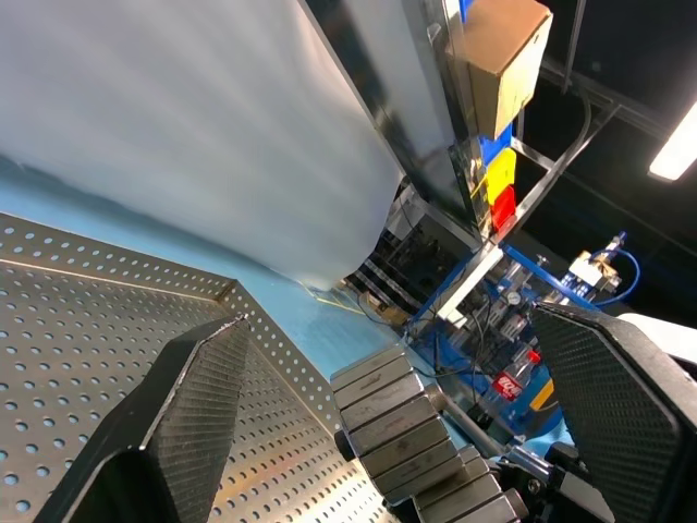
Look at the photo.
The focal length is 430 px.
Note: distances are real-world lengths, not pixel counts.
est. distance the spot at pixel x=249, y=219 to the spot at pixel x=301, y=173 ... 0.151 metres
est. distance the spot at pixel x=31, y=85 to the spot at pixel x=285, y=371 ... 0.448 metres
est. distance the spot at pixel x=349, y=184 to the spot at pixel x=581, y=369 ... 1.057 metres
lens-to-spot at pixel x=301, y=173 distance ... 0.945 metres
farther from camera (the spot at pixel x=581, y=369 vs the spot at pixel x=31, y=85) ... the spot at pixel x=31, y=85
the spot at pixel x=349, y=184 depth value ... 1.114 metres
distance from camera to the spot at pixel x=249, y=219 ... 0.919 metres
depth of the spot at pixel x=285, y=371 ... 0.545 metres
